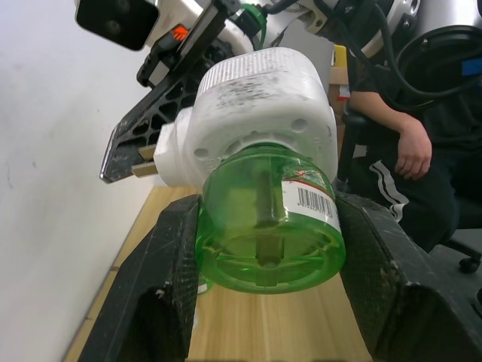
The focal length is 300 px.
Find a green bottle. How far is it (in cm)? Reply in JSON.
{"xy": [267, 219], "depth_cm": 6.8}
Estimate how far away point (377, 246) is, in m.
0.065
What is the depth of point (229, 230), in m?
0.071
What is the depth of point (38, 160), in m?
0.248
